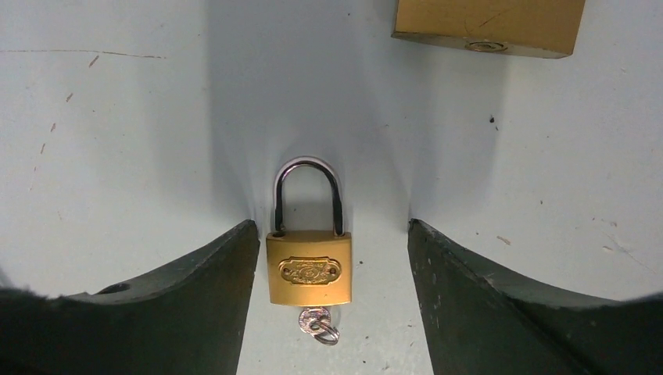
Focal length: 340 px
The brass padlock near column 309, row 254 is approximately 0.03 meters in width.
Measured end to end, the brass padlock near column 309, row 254 is approximately 0.06 meters.
The range from the camera to the brass padlock near column 309, row 254 is 0.14 meters.
